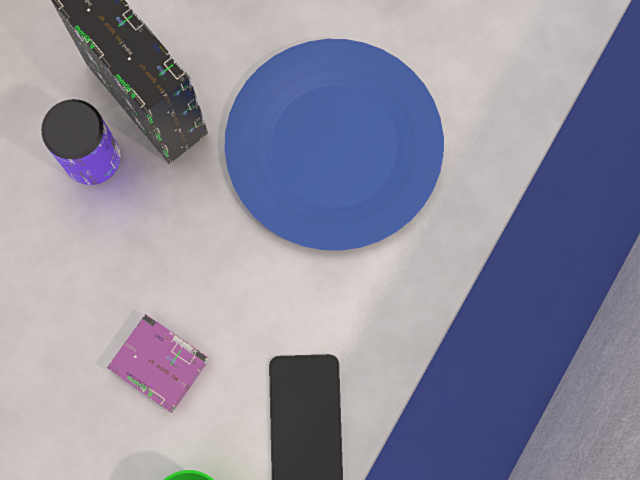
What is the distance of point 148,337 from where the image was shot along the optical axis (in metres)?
1.437

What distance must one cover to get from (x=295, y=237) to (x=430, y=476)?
0.754 metres

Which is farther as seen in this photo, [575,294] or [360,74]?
[575,294]

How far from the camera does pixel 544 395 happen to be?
211.4 centimetres

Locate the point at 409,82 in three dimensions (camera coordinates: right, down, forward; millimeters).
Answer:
(102, -180, 1506)

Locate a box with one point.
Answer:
(136, 72)

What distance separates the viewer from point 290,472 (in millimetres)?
1427

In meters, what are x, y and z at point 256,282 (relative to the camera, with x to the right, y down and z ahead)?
(-0.071, 0.048, 1.477)

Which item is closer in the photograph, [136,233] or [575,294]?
[136,233]

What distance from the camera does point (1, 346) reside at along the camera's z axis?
4.805ft

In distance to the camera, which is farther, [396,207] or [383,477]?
[383,477]

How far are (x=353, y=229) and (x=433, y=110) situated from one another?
165mm

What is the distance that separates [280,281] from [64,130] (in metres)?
0.291

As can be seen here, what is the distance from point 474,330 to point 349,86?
731mm

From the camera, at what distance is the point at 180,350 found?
1.434 metres

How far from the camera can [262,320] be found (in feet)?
4.817

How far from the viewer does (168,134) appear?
1412mm

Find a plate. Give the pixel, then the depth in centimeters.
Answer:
(334, 144), 150.3 centimeters

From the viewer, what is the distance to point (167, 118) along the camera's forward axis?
1.367m
